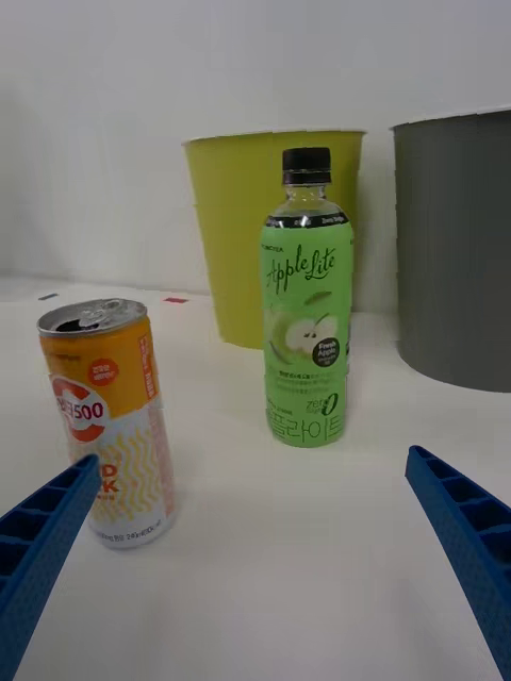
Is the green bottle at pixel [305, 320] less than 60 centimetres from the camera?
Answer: yes
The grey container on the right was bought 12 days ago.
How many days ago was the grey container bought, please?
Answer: The grey container was bought 12 days ago.
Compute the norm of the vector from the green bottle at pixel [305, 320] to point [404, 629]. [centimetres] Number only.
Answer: 17.2
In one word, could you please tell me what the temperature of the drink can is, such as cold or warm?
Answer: Unknown
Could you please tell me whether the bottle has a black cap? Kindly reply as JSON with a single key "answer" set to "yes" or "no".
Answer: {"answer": "yes"}
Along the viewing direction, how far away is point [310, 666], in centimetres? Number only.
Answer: 17.8
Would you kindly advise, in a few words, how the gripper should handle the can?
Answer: Grip gently and keep it upright.
